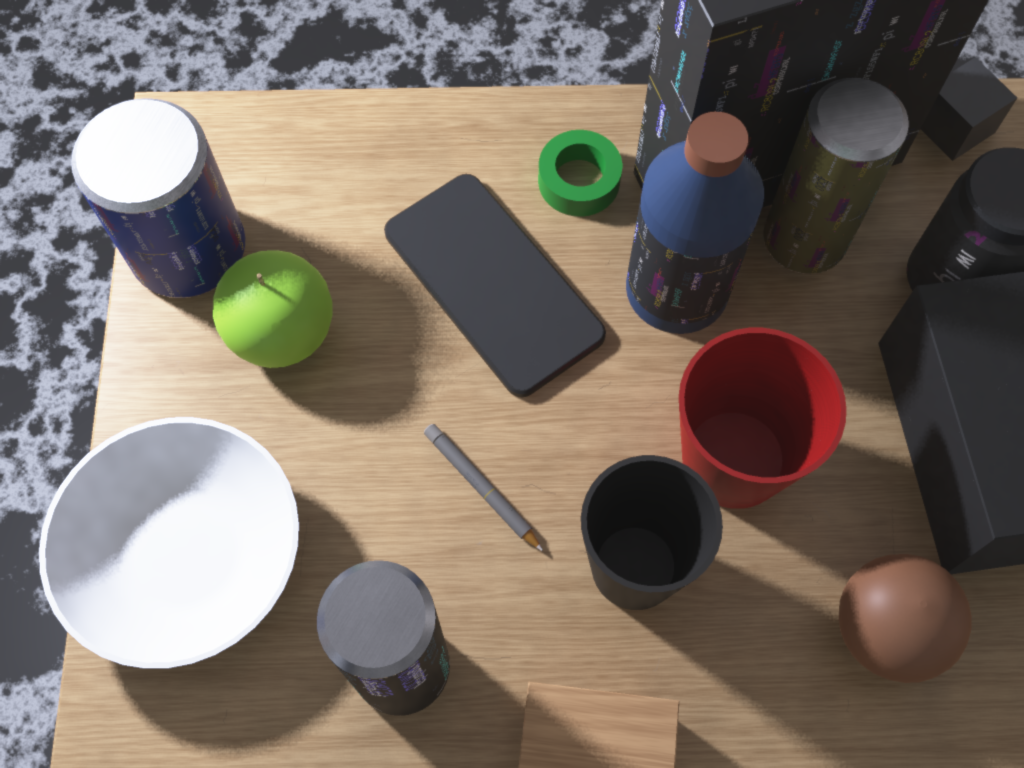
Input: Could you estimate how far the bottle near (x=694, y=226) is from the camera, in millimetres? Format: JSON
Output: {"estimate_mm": 624}
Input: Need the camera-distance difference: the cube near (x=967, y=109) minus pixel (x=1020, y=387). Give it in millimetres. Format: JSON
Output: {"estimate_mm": 115}
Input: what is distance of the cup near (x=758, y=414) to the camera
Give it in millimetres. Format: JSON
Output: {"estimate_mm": 702}
